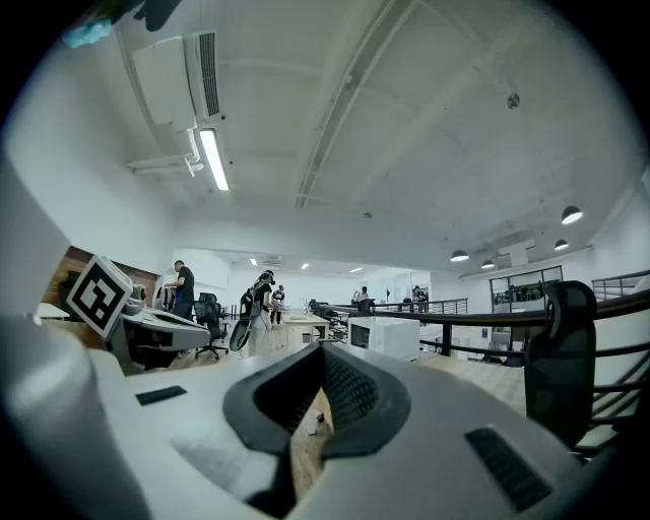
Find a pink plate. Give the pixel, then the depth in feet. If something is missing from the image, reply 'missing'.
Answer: missing
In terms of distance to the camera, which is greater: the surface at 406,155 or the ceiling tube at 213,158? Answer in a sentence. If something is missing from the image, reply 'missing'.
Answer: Given the surface at 406,155 and the ceiling tube at 213,158, the farther one from the lens is the surface at 406,155.
